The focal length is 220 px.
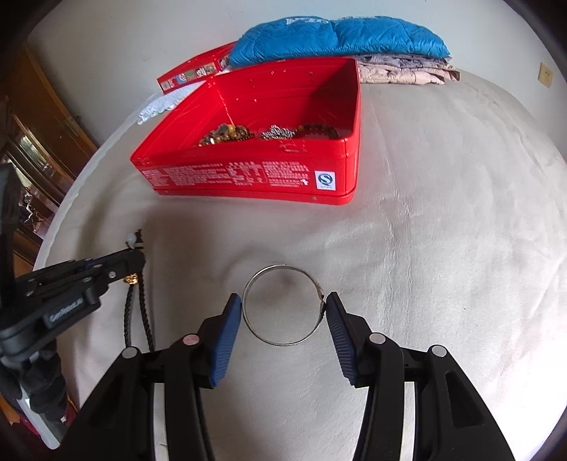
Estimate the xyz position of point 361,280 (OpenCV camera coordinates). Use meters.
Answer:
(0.056, 0.028, 0.147)

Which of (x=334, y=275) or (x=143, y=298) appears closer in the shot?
(x=334, y=275)

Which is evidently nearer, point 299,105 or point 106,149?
point 299,105

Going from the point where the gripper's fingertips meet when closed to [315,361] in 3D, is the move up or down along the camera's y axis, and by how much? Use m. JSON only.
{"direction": "down", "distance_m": 0.043}

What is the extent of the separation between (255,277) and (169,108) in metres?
0.540

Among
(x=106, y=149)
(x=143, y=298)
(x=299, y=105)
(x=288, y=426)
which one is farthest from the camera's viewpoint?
(x=106, y=149)

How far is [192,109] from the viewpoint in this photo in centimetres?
27.5

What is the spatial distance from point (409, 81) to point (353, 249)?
35.6 cm

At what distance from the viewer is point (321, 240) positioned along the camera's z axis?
0.169 metres

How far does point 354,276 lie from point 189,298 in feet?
0.442

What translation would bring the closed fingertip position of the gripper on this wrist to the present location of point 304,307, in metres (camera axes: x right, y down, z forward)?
(0.014, 0.010, 0.018)

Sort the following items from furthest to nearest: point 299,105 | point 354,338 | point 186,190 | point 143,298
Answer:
point 299,105 > point 186,190 > point 143,298 > point 354,338

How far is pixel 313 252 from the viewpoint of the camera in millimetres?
166

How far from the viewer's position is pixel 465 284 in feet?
0.402

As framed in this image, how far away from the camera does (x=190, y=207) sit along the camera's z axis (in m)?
0.221

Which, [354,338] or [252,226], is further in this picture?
[252,226]

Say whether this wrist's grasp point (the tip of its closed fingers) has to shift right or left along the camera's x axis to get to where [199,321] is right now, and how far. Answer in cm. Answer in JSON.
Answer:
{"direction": "left", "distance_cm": 6.9}

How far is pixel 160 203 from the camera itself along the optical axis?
0.240 meters

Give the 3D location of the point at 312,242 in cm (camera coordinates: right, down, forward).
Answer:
(2.3, 0.1, 17.0)

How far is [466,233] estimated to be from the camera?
0.140 meters

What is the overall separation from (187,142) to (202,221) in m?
0.167

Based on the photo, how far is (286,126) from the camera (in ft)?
0.847

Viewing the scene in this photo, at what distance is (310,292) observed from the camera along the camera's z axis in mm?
152

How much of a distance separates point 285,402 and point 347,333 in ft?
0.274

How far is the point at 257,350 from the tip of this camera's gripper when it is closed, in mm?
46

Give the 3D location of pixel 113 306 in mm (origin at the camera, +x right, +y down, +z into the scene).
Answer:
(-194, 74, 184)

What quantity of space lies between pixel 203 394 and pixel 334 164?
19.6cm
